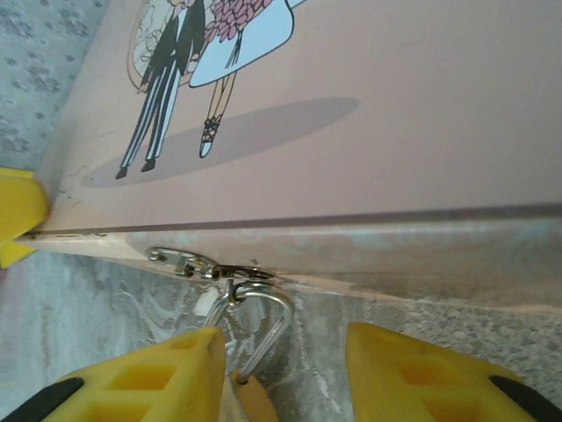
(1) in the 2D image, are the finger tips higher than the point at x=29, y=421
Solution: Yep
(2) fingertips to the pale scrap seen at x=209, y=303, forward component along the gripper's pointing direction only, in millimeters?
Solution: 73
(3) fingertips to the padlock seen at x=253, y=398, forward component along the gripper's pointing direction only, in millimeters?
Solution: 24
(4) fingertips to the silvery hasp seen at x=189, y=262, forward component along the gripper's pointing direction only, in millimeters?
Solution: 7
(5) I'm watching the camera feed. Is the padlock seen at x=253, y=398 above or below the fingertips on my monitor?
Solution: Below
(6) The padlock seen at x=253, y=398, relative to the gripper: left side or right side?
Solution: left
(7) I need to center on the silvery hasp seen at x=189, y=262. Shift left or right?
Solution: left
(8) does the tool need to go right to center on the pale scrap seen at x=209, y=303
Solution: Nope
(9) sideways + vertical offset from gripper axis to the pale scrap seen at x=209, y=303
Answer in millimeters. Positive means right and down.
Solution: -40, 51
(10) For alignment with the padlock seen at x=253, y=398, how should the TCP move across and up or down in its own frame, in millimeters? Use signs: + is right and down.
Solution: -13, 59
